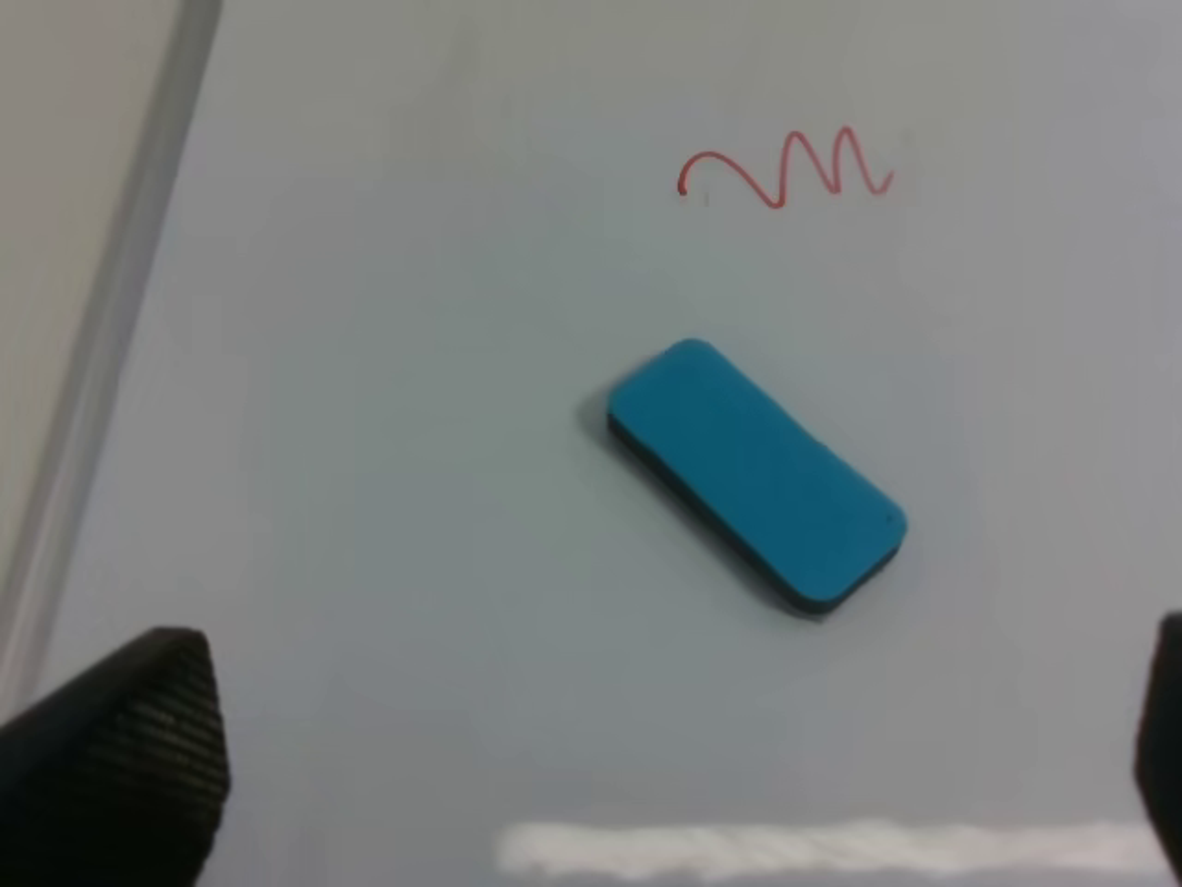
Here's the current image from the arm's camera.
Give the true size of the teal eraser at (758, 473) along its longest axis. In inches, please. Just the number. 4.3
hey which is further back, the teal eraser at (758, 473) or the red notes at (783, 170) red notes
